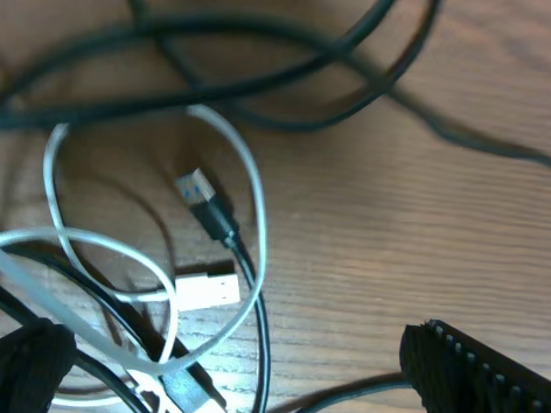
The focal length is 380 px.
The surface at [260, 378] or the surface at [543, 237], farther from camera? Reply in plain English. -> As for the surface at [260, 378] and the surface at [543, 237], the farther away is the surface at [543, 237].
From the camera, how far is the surface at [189, 260]? (in centimetres) Reply in plain English. -> The camera is separated from the surface at [189, 260] by 15.8 cm.
How far does the surface at [299, 295] sit from the surface at [260, 378]? (in centimetres) Reply in plain English. -> The distance separating the surface at [260, 378] and the surface at [299, 295] is roughly 4.1 cm.
What's the depth of the surface at [301, 334] in this frame? (in centimetres) Reply in plain English. -> The camera's distance to the surface at [301, 334] comes out to 17.5 cm.
Checking: how far is the surface at [301, 334] from the surface at [543, 237]? (in centimetres) Reply in plain English. -> Taking depth into account, the surface at [301, 334] and the surface at [543, 237] are 13.7 cm apart.
From where this photo was taken, how far away is the surface at [318, 239]? (in centimetres) Reply in plain English. -> The z-distance from the camera to the surface at [318, 239] is 17.3 cm.
Are the camera and the surface at [453, 140] less than 10 cm apart? -> No
depth from camera for the surface at [299, 295]
(in centimetres) Reply in plain English. -> The surface at [299, 295] sits 17.3 cm from the camera.
